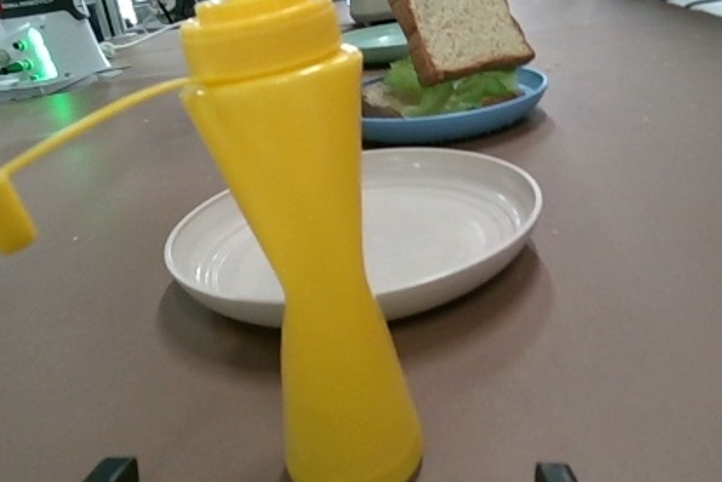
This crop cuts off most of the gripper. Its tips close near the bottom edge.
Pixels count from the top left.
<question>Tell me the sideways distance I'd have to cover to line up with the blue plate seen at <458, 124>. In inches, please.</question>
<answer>To line the gripper up with the blue plate seen at <458, 124>, it needs to move 2.7 inches to the right.</answer>
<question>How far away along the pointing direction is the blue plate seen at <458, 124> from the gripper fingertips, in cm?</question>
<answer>Along the tool axis, the blue plate seen at <458, 124> sits beyond the tool tip by 36.3 centimetres.</answer>
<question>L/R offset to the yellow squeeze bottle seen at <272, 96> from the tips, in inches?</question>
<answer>The lateral move that lines the hand up with the yellow squeeze bottle seen at <272, 96> is 0.6 inches to the left.</answer>
